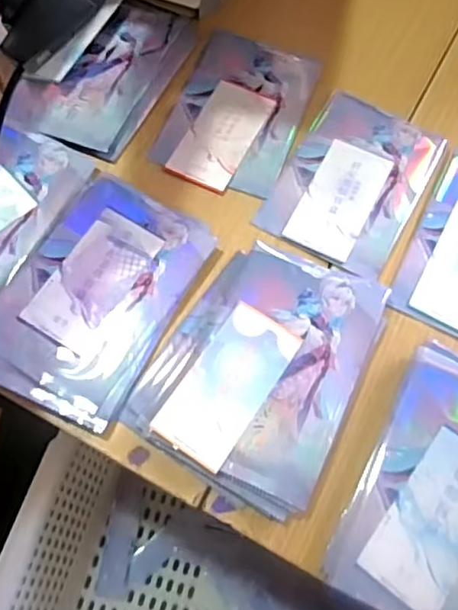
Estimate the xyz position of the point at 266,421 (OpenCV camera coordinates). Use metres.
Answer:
(0.027, 0.085, 0.448)

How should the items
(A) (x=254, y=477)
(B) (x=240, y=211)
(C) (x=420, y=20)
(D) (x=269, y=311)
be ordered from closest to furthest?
(A) (x=254, y=477) → (D) (x=269, y=311) → (B) (x=240, y=211) → (C) (x=420, y=20)

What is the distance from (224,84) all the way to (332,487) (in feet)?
1.249

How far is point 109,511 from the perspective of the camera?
23.21 inches

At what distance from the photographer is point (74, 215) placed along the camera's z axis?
0.513 metres

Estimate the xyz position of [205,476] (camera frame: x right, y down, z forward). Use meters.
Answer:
(-0.017, 0.124, 0.446)

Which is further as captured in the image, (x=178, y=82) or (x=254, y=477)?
(x=178, y=82)

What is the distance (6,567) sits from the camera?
48.0 centimetres

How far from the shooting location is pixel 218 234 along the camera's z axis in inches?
20.51

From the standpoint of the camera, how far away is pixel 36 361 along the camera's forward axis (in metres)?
0.466

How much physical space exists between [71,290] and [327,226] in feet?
0.727

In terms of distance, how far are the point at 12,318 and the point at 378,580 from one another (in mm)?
325

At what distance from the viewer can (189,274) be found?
1.630 ft

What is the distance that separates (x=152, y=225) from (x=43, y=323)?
0.384 feet

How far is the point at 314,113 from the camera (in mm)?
573

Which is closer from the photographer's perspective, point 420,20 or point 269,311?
point 269,311

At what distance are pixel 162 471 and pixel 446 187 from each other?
0.352 metres

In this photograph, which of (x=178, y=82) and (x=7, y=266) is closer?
(x=7, y=266)

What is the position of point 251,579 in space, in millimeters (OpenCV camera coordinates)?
(21, 251, 569)

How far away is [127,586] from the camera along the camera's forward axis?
566mm

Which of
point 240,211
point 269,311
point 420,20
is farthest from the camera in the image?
point 420,20

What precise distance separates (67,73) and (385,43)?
317mm

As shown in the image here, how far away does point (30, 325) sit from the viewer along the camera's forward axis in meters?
0.476
